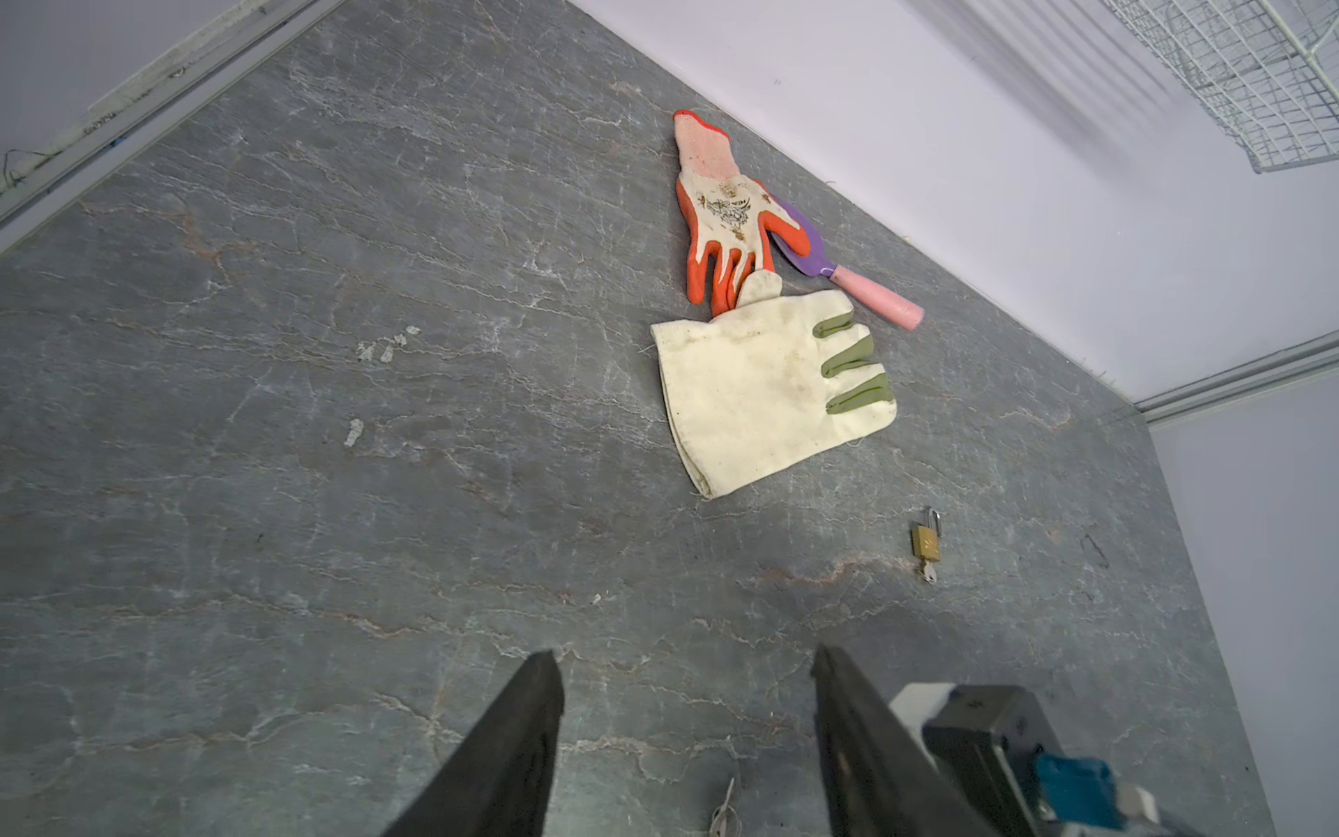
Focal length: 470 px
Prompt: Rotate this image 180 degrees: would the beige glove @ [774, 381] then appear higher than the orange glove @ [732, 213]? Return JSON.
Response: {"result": "yes"}

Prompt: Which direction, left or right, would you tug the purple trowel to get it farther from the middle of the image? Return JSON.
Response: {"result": "right"}

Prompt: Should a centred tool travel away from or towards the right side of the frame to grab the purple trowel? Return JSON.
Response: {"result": "towards"}

